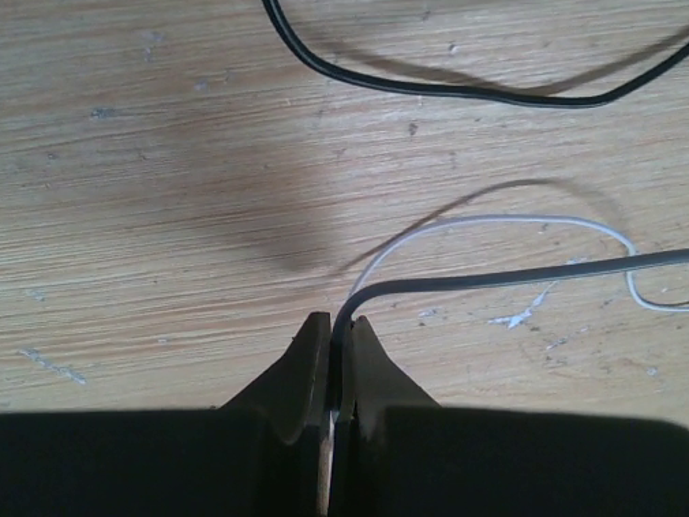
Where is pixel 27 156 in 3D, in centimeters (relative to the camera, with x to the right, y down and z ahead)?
(-6.8, -2.2, 11.3)

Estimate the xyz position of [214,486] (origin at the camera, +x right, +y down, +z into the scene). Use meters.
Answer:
(-0.008, 0.014, 0.032)

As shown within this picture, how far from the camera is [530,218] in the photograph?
162mm

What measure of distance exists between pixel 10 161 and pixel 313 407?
0.284 ft

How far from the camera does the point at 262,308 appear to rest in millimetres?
167

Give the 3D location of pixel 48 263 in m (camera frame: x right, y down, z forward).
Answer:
(-0.076, 0.001, 0.136)

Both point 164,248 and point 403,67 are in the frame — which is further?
point 164,248

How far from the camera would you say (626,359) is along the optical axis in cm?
24.9

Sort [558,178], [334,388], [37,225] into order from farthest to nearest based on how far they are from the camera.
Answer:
[558,178] → [37,225] → [334,388]

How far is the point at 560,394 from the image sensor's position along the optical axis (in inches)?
10.35

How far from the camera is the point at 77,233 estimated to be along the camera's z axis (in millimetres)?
131

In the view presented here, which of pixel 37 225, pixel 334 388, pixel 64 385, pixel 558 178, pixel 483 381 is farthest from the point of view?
pixel 483 381

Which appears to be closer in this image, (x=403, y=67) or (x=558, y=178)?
(x=403, y=67)

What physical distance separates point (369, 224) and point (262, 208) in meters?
0.03

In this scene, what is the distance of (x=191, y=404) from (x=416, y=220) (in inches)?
4.41

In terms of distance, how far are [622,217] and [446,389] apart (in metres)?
0.10

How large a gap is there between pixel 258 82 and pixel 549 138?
7.7cm

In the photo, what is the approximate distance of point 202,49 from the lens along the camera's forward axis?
4.16 inches

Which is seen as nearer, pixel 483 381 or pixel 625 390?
pixel 483 381

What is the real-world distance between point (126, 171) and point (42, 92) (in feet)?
0.08

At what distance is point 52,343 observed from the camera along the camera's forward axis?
0.16 meters

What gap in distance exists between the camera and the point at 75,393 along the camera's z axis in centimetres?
17.9

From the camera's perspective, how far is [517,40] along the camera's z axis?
0.12 m
